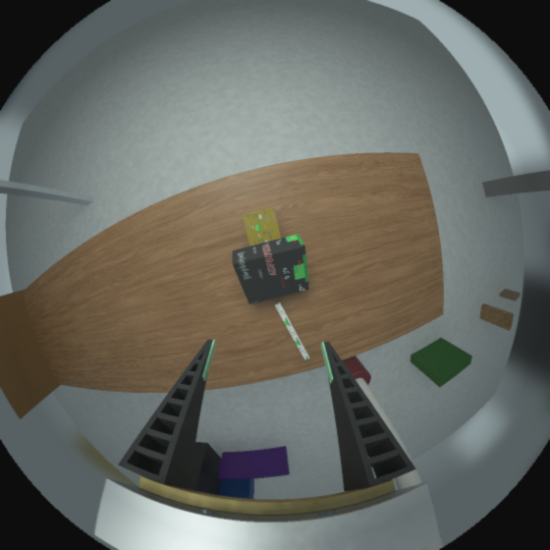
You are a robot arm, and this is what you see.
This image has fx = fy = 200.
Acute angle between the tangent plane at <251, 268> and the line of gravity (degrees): 57
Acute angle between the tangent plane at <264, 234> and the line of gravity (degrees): 90
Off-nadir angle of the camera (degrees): 9
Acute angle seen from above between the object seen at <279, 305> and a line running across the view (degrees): 63
